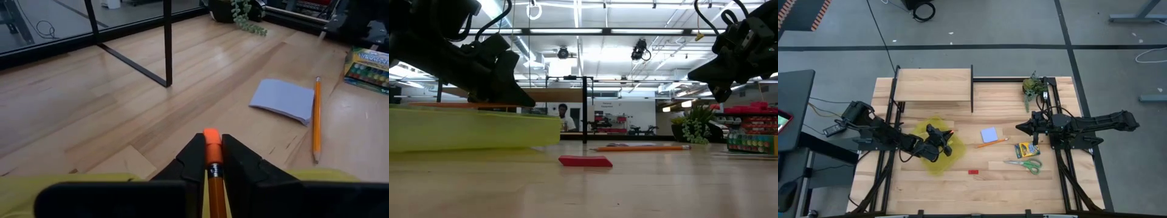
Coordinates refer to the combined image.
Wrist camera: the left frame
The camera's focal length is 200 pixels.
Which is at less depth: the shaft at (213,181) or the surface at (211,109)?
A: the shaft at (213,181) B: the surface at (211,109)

A

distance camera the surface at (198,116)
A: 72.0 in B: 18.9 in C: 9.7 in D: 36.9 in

C

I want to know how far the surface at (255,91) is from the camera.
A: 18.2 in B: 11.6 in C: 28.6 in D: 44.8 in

B

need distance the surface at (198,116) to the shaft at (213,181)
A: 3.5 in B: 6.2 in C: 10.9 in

B

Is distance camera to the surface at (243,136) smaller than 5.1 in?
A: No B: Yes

A

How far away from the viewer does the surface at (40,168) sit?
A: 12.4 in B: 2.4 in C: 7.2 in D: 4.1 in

C

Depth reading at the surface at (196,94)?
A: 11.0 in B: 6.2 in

A

